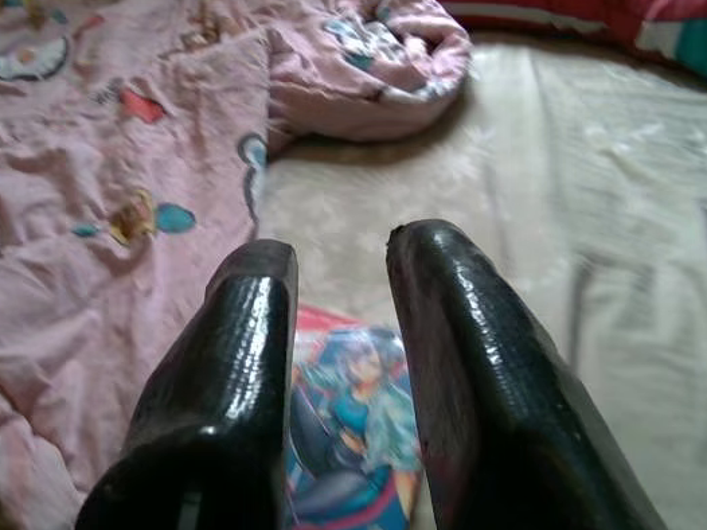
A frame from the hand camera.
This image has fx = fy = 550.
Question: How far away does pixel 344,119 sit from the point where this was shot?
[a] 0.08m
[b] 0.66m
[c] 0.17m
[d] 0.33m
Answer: b

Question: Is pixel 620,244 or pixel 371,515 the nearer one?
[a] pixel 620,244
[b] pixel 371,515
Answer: b

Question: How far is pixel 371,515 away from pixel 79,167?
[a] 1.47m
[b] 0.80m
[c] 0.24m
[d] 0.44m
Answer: d

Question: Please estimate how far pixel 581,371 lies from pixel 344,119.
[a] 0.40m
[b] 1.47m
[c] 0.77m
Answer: a

